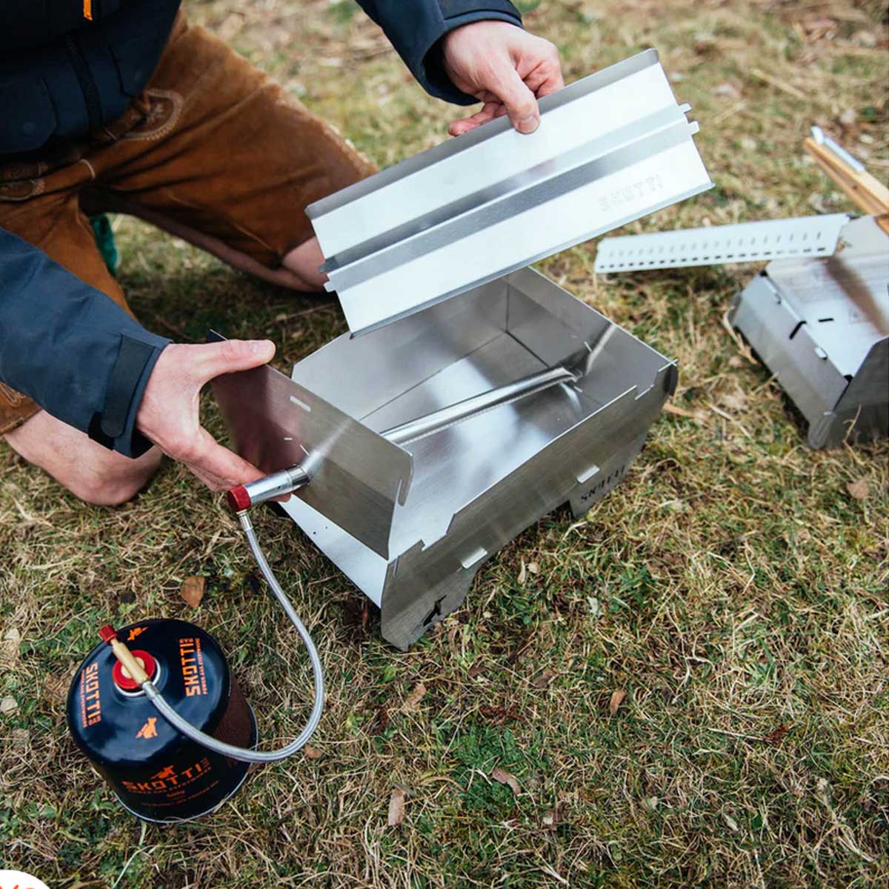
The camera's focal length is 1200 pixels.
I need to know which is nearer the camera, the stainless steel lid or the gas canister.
the gas canister
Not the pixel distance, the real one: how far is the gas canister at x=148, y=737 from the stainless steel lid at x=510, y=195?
about 19.1 in
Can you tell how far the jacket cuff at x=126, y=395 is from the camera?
about 34.2 in
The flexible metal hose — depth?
about 33.6 in
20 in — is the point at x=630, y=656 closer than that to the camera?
no
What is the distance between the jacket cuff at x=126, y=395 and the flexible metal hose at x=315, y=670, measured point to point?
about 9.5 in
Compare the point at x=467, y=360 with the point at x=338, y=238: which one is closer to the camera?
the point at x=338, y=238
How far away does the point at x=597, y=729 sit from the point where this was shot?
about 38.2 in
